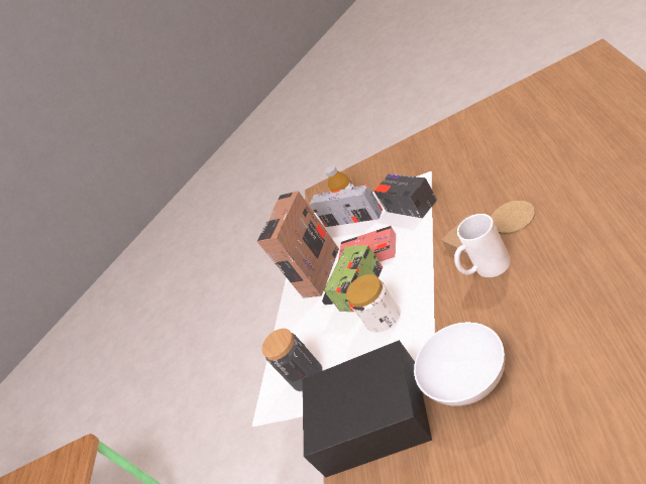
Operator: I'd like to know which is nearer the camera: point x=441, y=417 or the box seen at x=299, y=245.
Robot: point x=441, y=417
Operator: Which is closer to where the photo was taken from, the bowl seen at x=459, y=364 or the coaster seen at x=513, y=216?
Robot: bowl
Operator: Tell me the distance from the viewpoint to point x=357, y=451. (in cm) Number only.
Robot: 103
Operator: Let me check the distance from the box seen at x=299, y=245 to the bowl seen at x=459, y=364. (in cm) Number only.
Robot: 48
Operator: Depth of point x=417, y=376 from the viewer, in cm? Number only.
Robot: 106
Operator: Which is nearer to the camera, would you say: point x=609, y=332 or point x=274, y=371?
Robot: point x=609, y=332
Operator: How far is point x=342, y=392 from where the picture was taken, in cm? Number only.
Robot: 108
